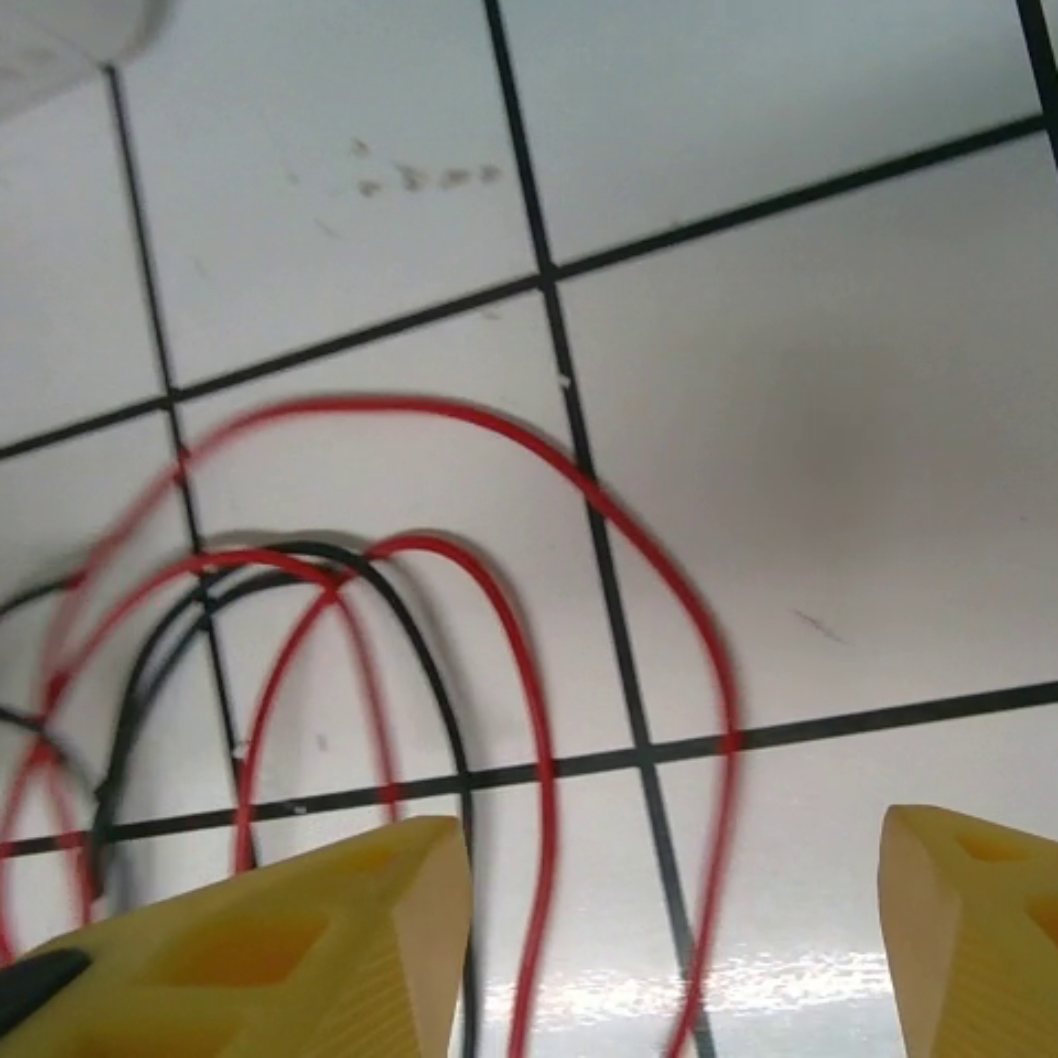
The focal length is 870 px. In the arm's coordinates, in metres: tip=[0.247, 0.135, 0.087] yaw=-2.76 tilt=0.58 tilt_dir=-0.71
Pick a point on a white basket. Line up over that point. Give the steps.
White basket: pixel (16, 54)
Where the gripper would land: (781, 731)
Error right in the image ≈ -0.163 m
Error up in the image ≈ 0.148 m
Image right, in the arm's axes = (cos(yaw), sin(yaw)) = (cos(-2.76), sin(-2.76)) = (-0.928, -0.372)
Image up, in the arm's axes = (-sin(yaw), cos(yaw)) = (0.372, -0.928)
Move = error right · image right + error up · image up = -0.163 · (-0.928, -0.372) + 0.148 · (0.372, -0.928) = (0.206, -0.077) m
Goal = tip + move = (0.247, 0.135) + (0.206, -0.077) = (0.453, 0.058) m
Distance to move = √(0.206² + (-0.077)²) = 0.220 m
Lined up already (within 0.02 m)? 0.220 ≥ 0.02, so no
